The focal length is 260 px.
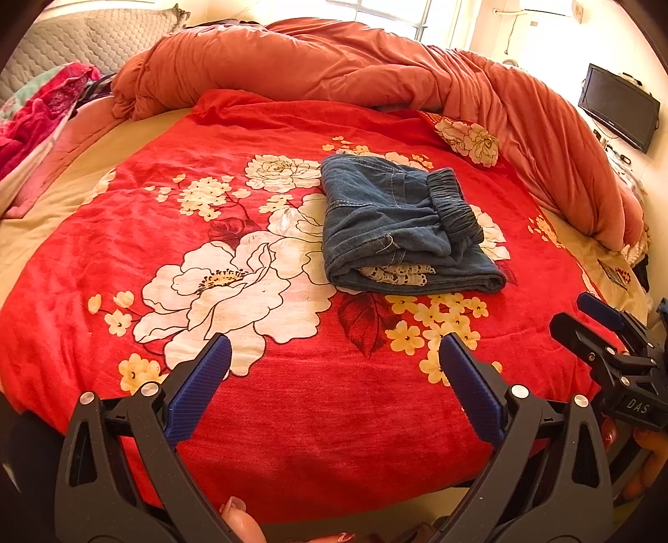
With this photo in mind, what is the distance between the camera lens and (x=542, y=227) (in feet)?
1.225

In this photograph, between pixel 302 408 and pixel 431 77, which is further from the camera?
pixel 431 77

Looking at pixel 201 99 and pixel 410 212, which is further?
pixel 201 99

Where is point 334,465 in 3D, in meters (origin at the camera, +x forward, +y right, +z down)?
(0.111, 0.001, 0.109)

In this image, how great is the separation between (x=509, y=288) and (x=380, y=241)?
17.1cm

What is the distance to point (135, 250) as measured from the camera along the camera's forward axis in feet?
0.610

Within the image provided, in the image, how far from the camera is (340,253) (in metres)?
0.180

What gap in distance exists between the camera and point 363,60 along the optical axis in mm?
501

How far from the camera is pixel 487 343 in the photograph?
174mm

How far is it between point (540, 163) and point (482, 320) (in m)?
0.567

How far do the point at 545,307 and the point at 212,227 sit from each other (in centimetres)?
37.0

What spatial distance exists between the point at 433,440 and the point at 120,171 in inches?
18.90

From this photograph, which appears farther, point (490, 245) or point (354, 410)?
point (490, 245)

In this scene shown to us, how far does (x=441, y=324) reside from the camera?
0.607 feet

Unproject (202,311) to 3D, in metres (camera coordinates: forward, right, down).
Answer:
(0.160, -0.090, 0.031)

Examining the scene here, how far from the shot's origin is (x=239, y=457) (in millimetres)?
104

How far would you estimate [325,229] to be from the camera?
0.208 metres
